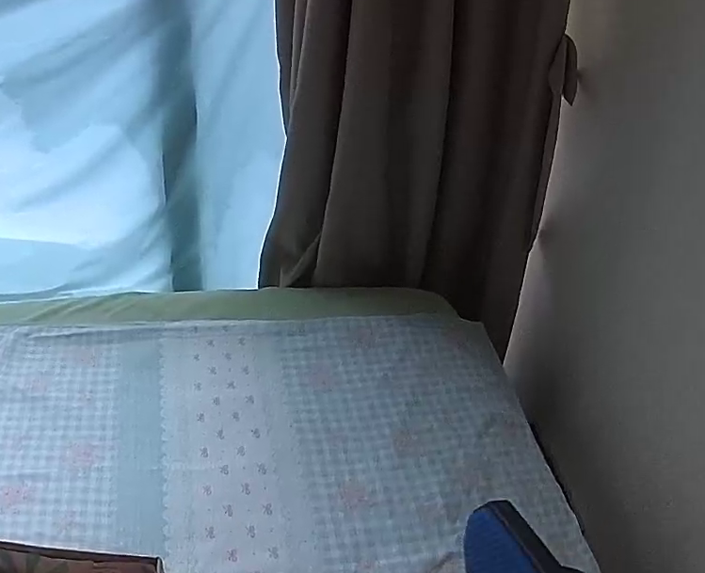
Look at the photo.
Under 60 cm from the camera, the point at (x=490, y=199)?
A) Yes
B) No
B
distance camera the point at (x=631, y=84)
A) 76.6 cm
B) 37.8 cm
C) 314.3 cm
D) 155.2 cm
A
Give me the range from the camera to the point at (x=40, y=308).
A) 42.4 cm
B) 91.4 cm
B
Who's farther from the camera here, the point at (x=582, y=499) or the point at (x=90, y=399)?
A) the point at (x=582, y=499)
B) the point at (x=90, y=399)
A
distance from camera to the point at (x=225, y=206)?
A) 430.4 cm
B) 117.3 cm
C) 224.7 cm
B
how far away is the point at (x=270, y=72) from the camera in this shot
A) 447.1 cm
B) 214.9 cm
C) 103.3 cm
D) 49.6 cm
C
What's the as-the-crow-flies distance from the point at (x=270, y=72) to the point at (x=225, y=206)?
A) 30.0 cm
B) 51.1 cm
A
